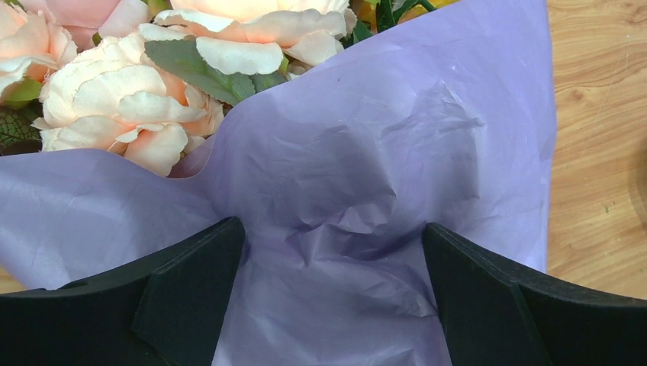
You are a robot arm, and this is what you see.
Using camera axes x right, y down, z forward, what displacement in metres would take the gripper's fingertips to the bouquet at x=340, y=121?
(0.005, -0.041, -0.034)
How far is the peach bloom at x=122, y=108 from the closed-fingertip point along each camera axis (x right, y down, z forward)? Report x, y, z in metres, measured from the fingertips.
(-0.071, -0.045, -0.036)
